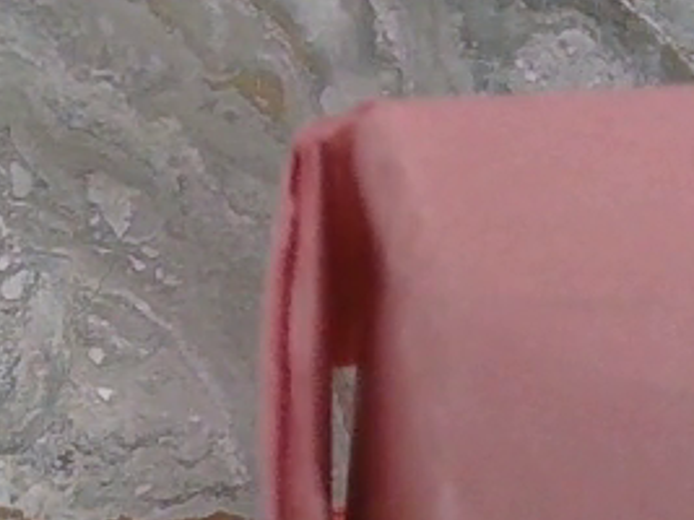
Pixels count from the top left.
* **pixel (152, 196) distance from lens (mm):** 176
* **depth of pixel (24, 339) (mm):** 167
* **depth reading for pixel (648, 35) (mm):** 230
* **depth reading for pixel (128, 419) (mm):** 177
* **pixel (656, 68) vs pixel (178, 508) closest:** pixel (178, 508)
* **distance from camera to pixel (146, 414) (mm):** 179
